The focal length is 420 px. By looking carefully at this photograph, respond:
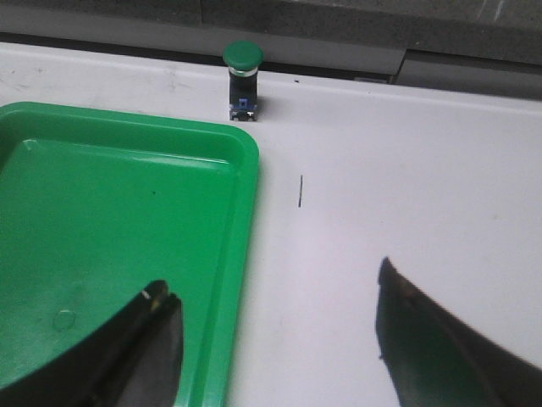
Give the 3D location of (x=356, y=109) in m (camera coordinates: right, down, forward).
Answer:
(0.100, -0.095, 0.473)

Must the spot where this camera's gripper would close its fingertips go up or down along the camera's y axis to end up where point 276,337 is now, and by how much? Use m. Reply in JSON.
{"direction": "down", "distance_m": 0.079}

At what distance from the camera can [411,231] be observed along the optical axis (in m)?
0.39

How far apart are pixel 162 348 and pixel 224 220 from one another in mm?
280

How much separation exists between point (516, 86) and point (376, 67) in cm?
16.4

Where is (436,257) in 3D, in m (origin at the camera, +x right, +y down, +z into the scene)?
(0.150, 0.057, 0.373)

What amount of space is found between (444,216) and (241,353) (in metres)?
0.23

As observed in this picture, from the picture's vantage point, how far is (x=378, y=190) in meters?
0.41

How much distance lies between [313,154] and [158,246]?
180 mm

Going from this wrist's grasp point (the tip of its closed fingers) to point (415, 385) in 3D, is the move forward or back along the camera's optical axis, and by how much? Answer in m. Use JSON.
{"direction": "back", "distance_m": 0.027}

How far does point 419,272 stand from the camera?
36.4 cm

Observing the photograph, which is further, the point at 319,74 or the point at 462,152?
the point at 319,74

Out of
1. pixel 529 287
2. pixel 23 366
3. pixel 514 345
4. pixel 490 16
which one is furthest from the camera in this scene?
pixel 490 16

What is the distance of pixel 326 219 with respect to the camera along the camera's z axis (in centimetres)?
38.8

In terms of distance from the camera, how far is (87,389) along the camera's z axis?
6.6 cm

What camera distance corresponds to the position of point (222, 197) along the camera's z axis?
0.39 m

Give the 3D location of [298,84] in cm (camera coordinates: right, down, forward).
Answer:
(3.5, -12.8, 48.9)

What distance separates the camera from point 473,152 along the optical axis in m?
0.45

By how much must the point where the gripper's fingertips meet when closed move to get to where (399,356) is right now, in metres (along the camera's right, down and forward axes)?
(0.028, 0.006, -0.018)

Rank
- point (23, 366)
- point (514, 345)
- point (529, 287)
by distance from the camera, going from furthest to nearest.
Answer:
1. point (529, 287)
2. point (514, 345)
3. point (23, 366)

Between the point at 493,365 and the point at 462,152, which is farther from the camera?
the point at 462,152

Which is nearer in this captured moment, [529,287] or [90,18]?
[529,287]

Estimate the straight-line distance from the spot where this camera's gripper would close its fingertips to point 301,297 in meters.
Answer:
0.23

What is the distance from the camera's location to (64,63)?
48.3cm

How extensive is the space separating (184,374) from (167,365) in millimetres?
221

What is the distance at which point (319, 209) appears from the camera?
1.293 ft
